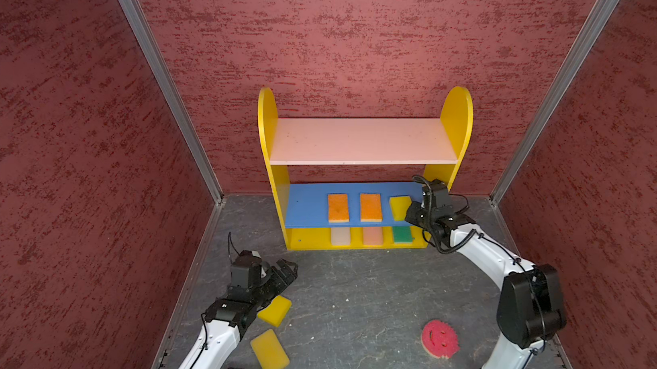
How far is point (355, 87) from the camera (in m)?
0.907
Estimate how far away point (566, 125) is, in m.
0.895
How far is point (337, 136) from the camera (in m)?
0.822
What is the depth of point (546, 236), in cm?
97.7
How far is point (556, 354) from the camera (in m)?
0.865
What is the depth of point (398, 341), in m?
0.855
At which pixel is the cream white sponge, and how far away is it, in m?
(341, 235), 1.060 m
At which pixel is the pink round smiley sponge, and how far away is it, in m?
(439, 339), 0.829 m
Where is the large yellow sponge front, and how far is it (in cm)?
(272, 356), 81.0 cm
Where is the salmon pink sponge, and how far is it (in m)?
(373, 235), 1.070 m
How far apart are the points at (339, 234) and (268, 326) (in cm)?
39.1
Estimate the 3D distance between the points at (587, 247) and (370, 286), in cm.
63.0
